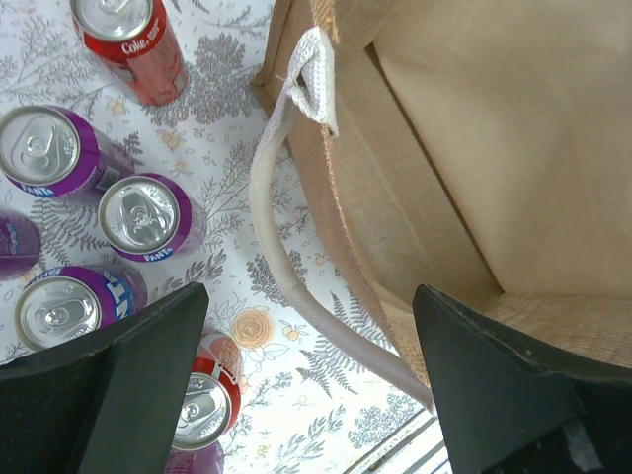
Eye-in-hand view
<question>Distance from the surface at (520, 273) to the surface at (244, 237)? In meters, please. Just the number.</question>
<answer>0.279</answer>
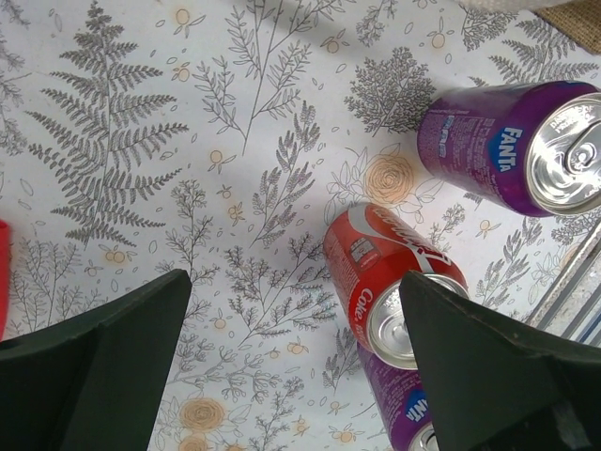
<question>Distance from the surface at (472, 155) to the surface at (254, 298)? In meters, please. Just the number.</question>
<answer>0.190</answer>
